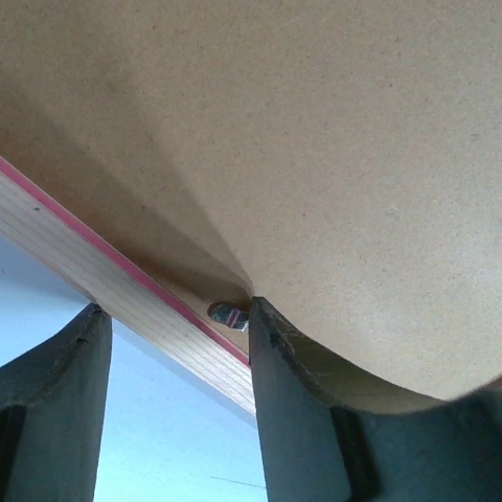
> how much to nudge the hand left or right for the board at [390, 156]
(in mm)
Roughly 63 millimeters right.
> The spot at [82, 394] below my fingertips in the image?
Yes.
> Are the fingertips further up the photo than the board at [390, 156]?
No.
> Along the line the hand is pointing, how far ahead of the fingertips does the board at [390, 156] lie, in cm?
Approximately 2.8 centimeters.
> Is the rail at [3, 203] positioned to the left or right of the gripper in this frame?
left
